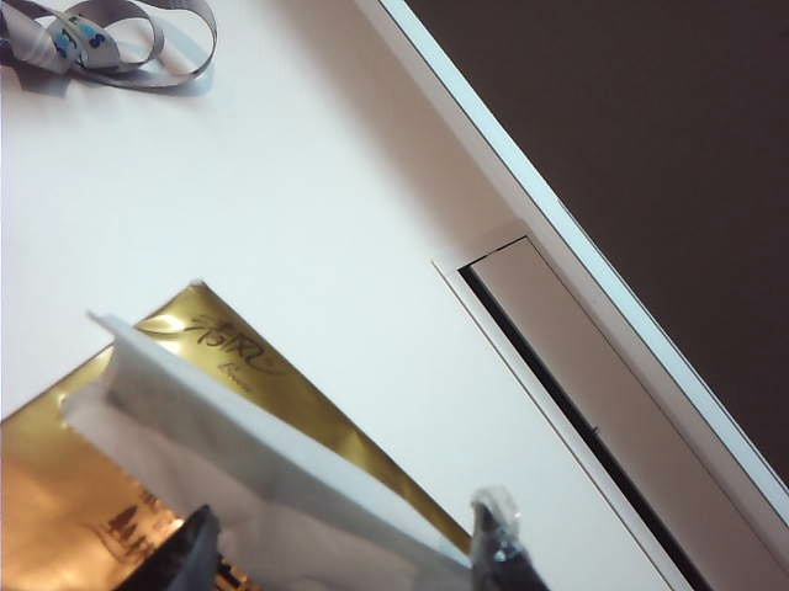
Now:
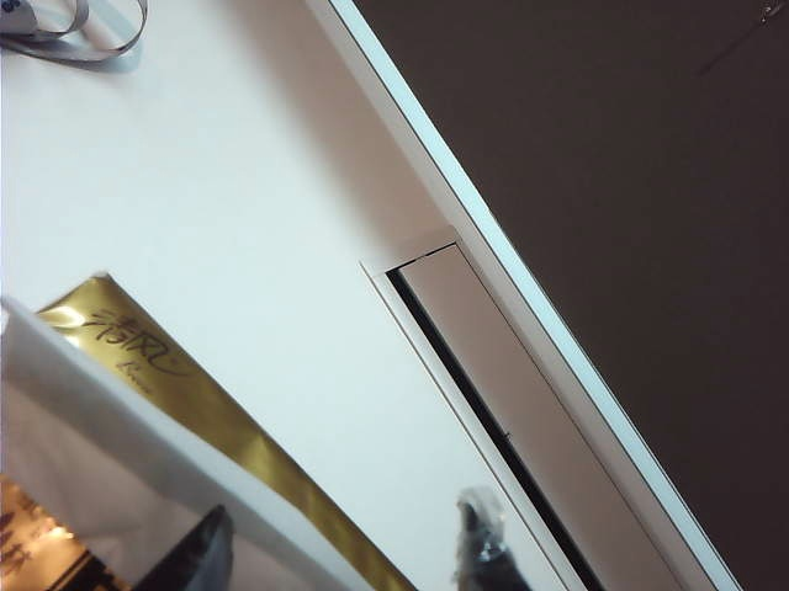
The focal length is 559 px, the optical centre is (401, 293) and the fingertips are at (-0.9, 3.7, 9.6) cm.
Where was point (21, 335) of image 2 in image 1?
[123, 351]
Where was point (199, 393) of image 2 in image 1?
[294, 391]
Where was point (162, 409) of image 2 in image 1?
[262, 407]
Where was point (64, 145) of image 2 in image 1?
[151, 168]
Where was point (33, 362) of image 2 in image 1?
[137, 373]
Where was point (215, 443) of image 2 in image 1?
[314, 436]
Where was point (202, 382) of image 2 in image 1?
[296, 381]
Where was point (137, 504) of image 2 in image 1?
[249, 496]
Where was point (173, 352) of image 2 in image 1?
[267, 353]
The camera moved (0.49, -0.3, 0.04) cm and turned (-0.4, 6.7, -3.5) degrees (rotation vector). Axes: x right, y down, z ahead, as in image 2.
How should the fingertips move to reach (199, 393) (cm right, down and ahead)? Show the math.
Match in image 1: (294, 391)
Lens distortion: small
With the camera's turn undone = (294, 391) rotated by (0.4, -6.7, 3.5) degrees = (219, 381)
Shift in x = 219 - 199 = 20 px
Pixels from centre = 219 - 401 = -182 px
Depth = (focal length × move right - pixels from centre × move ahead) / shift = (559 × 0.49 - (-182) × 0.04) / 20 = (273.91 - (-7.28)) / 20 = 281.19 / 20 = 14.1 cm
Right of the camera = (x - centre x) × depth / focal length = (199 - 401) × 14.1 / 559 = -5.1 cm
Down from the camera = (y - centre y) × depth / focal length = (393 - 293) × 14.1 / 559 = 2.5 cm
From the fingertips = (right, down, depth) - fingertips = (-5.1, 2.5, 14.1) - (-0.9, 3.7, 9.6) = (-4.2, -1.2, 4.5) cm
Would closing now pinch that exact spot? no
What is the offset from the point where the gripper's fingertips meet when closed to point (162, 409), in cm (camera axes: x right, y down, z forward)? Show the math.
Match in image 1: (262, 407)
Lens distortion: small
With the camera's turn undone = (262, 407) rotated by (0.4, -6.7, 3.5) degrees = (184, 396)
Shift in x = 184 - 162 = 22 px
Pixels from centre = 184 - 401 = -217 px
Depth = (focal length × move right - pixels from centre × move ahead) / shift = (559 × 0.49 - (-217) × 0.04) / 22 = (273.91 - (-8.68)) / 22 = 282.59 / 22 = 12.8 cm
Right of the camera = (x - centre x) × depth / focal length = (162 - 401) × 12.8 / 559 = -5.5 cm
Down from the camera = (y - centre y) × depth / focal length = (409 - 293) × 12.8 / 559 = 2.7 cm
From the fingertips = (right, down, depth) - fingertips = (-5.5, 2.7, 12.8) - (-0.9, 3.7, 9.6) = (-4.6, -1.0, 3.2) cm
Would closing now pinch that exact spot? no
